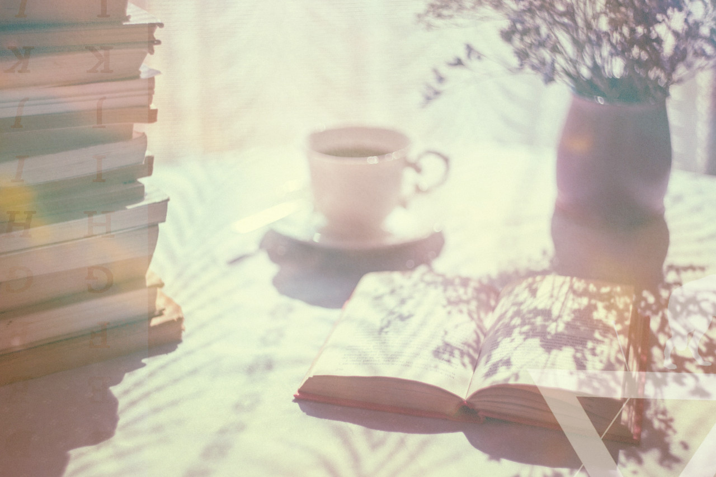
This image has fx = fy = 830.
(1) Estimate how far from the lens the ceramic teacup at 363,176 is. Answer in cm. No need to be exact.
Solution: approximately 74 centimetres
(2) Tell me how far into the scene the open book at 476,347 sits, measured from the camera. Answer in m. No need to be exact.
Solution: approximately 0.62 metres
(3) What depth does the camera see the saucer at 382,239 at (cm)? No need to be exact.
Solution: approximately 75 centimetres
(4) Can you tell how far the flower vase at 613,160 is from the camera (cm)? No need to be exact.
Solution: approximately 73 centimetres
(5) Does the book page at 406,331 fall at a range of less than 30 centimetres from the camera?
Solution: nope
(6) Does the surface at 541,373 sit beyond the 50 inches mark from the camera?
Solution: nope
